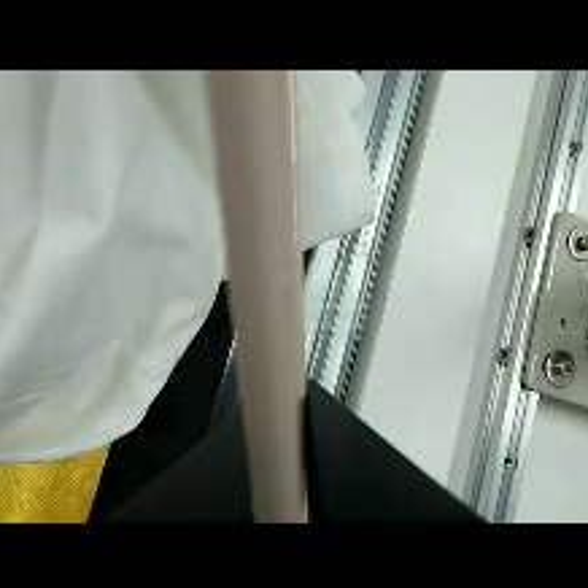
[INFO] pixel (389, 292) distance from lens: 33cm.
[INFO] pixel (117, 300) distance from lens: 24cm.
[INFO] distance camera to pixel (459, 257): 35cm.
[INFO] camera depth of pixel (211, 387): 30cm.
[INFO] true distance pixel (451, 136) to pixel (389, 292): 9cm.
